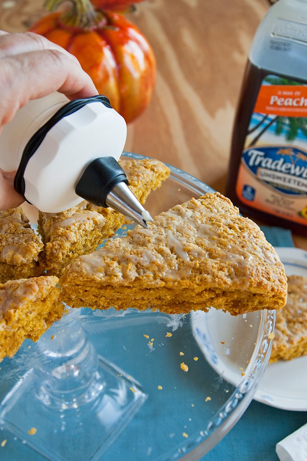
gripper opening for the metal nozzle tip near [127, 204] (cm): 1
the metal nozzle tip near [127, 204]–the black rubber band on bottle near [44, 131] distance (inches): 2
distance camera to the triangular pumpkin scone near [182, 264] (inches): 15
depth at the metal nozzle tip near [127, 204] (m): 0.36
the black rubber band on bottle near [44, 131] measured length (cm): 6
